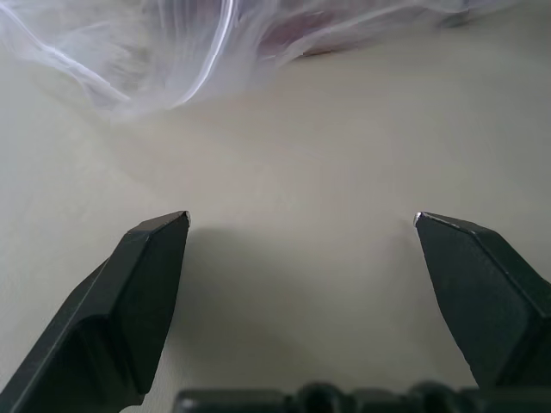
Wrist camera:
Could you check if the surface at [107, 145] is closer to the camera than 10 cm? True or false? False.
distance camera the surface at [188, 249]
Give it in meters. I'd estimate 0.106 m.
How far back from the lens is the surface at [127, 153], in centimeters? The depth is 13.0 cm.
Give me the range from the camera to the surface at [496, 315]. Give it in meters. 0.067 m from the camera.
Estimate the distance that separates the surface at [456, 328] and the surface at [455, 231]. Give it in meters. Just about 0.023 m.
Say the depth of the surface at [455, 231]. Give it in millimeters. Its depth is about 83 mm.
